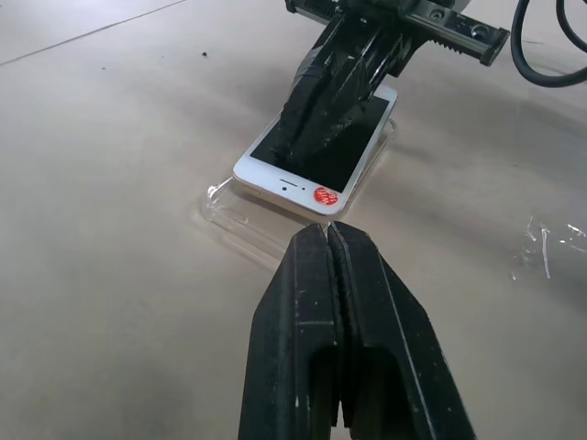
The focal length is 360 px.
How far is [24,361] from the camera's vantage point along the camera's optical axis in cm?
12.7

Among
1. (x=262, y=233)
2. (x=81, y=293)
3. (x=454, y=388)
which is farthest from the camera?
(x=262, y=233)

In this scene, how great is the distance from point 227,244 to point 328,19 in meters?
0.123

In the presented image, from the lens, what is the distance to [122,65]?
250 millimetres

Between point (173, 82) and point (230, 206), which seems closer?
point (230, 206)

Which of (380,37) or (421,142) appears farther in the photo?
(421,142)

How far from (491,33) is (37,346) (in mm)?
215

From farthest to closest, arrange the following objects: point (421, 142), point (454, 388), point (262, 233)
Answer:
point (421, 142) > point (262, 233) > point (454, 388)

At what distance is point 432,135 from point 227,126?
0.134 meters

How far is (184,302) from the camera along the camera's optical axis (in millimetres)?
149

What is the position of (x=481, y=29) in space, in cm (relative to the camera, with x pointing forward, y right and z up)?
(14.8, 7.8, 8.0)

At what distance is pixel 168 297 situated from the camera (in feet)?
0.488

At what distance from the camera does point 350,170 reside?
7.26 inches

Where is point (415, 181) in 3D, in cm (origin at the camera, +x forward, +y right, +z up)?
(21.0, 7.1, 2.3)

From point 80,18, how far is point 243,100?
0.553 ft

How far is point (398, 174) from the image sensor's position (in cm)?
21.2

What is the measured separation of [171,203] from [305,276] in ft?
0.420

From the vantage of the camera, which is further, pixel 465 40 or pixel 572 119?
pixel 572 119

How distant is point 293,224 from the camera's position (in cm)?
18.1

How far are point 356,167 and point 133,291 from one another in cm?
12.0

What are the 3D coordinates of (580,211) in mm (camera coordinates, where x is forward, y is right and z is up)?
(211, 169, 6)

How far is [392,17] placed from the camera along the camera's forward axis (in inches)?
6.31

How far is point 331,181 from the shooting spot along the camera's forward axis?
179 millimetres
